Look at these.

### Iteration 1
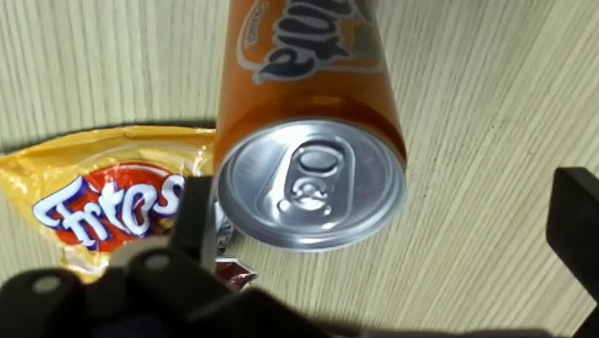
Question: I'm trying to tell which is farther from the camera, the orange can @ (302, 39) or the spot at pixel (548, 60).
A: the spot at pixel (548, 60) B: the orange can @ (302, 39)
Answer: A: the spot at pixel (548, 60)

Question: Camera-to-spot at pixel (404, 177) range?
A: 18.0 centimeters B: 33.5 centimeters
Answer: A: 18.0 centimeters

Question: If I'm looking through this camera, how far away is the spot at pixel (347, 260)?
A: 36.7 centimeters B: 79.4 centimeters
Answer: A: 36.7 centimeters

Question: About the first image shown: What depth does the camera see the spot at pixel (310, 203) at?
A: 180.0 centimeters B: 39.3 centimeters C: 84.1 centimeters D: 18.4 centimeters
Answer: D: 18.4 centimeters


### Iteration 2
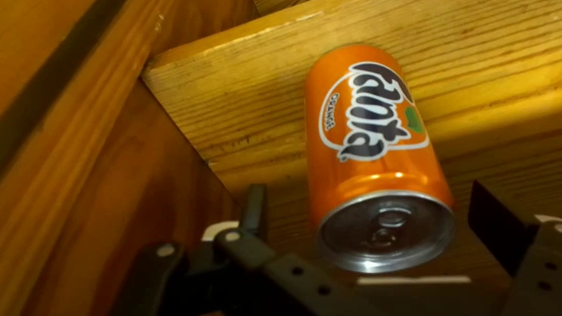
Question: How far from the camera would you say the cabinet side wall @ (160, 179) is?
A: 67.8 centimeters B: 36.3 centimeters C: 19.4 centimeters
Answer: C: 19.4 centimeters

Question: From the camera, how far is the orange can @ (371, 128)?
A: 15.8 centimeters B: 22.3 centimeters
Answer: A: 15.8 centimeters

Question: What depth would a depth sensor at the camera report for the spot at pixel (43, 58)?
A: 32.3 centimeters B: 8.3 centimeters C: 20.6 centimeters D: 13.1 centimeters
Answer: D: 13.1 centimeters

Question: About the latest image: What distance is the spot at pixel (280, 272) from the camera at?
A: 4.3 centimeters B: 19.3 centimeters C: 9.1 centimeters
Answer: C: 9.1 centimeters

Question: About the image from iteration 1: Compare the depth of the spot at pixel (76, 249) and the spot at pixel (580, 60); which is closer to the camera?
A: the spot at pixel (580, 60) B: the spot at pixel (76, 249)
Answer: A: the spot at pixel (580, 60)

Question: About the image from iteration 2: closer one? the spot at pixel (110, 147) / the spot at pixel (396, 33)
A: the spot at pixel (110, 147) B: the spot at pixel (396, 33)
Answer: A: the spot at pixel (110, 147)

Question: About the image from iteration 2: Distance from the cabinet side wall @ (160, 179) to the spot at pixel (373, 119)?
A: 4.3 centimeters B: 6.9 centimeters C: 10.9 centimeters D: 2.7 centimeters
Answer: C: 10.9 centimeters

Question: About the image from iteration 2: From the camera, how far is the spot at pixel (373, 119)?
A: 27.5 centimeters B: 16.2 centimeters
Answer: B: 16.2 centimeters

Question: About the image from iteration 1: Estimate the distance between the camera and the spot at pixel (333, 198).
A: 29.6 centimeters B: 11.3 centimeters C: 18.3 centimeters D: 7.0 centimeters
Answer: C: 18.3 centimeters

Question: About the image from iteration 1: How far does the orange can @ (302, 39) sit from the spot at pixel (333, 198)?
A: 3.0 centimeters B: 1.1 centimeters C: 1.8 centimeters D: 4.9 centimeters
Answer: D: 4.9 centimeters

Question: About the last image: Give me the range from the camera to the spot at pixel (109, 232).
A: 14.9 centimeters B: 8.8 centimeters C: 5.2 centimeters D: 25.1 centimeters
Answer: A: 14.9 centimeters

